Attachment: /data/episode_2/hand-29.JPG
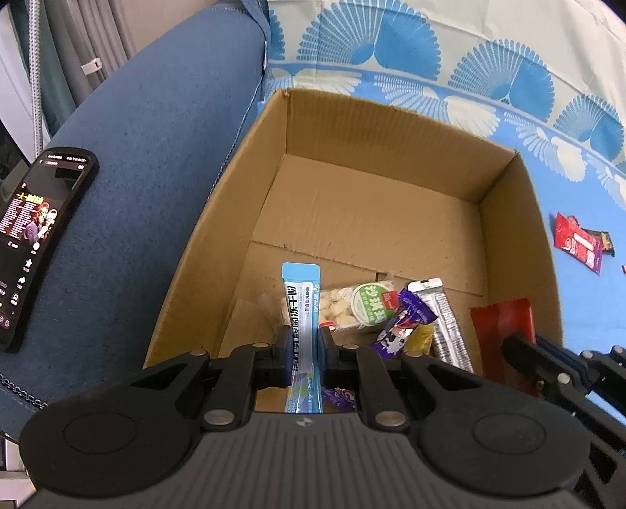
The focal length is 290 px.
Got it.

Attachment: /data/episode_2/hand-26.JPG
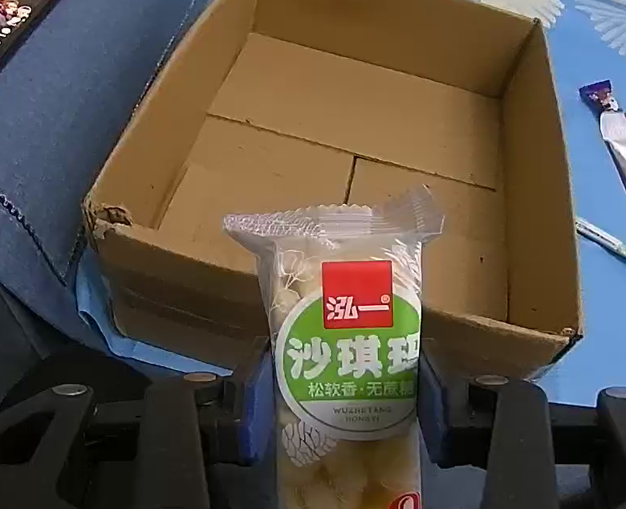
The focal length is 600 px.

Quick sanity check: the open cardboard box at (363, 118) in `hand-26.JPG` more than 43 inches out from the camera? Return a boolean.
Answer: False
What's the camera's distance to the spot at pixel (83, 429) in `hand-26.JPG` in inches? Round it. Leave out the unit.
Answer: 3
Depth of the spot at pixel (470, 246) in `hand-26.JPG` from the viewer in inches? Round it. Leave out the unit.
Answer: 18
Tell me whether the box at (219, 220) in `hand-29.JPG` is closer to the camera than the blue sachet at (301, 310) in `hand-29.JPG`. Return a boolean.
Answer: False
